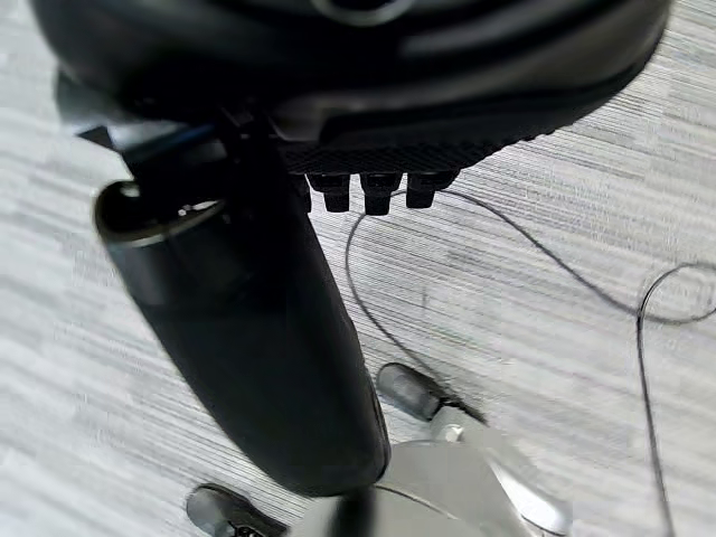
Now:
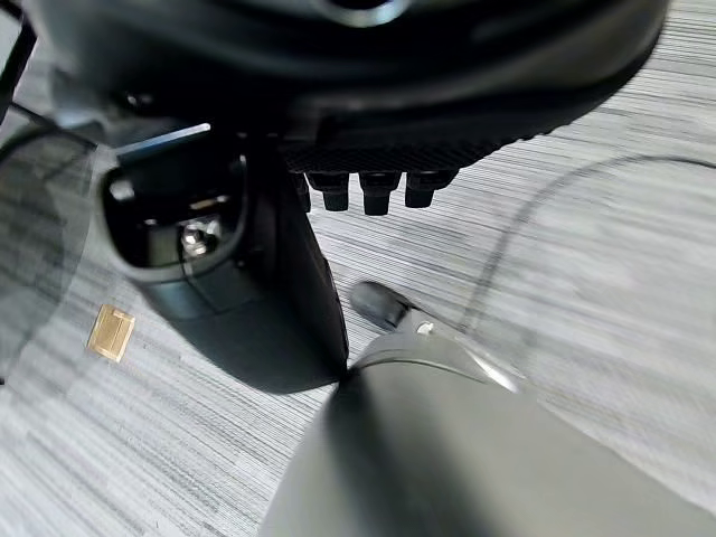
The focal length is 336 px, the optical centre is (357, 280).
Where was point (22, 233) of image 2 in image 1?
out of view
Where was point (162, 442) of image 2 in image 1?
out of view
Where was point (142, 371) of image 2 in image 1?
out of view
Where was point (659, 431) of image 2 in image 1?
hidden
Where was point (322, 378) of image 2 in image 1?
on the gripper
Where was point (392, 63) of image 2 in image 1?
on the gripper
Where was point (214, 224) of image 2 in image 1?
moved
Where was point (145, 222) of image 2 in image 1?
on the gripper
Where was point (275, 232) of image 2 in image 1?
on the gripper
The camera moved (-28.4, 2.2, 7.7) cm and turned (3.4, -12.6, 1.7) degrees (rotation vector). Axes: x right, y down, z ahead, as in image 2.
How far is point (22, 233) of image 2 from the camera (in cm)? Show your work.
Match in image 1: out of view, so can't triangulate
Estimated depth: about 105.5 cm
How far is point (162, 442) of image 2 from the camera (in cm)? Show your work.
Match in image 1: out of view, so can't triangulate
Estimated depth: about 72.8 cm
